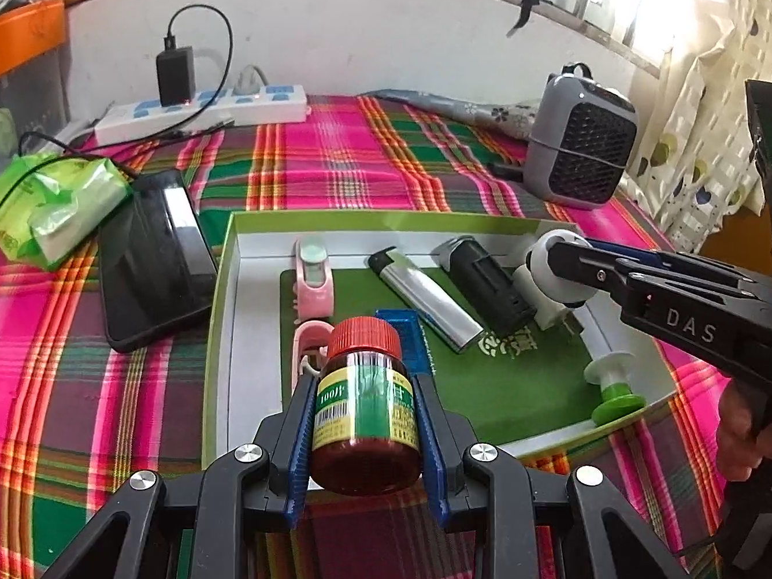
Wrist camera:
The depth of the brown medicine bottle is 8.7cm.
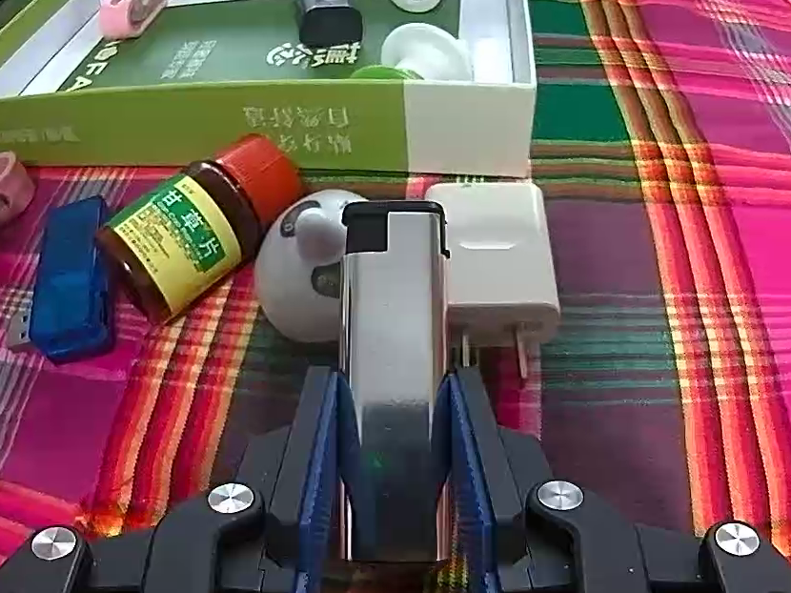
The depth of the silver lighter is 11.6cm.
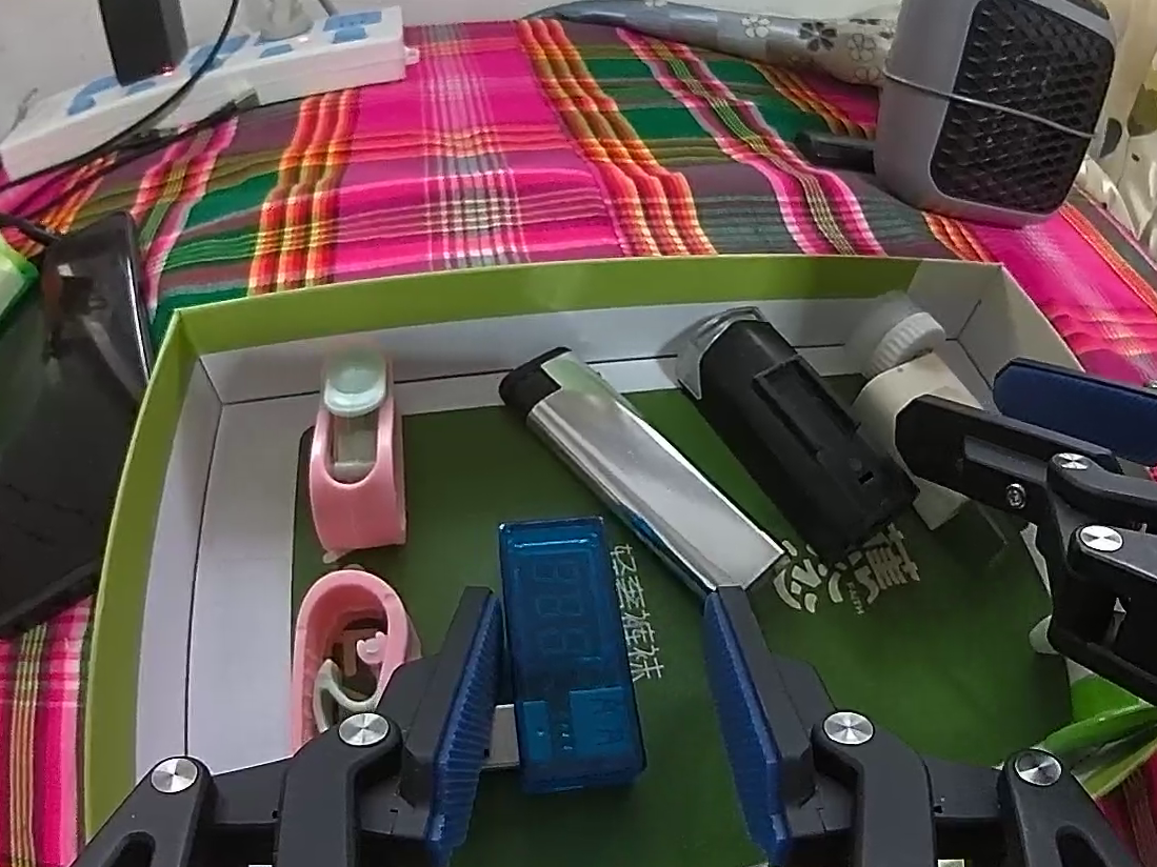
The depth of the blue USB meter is 10.7cm.
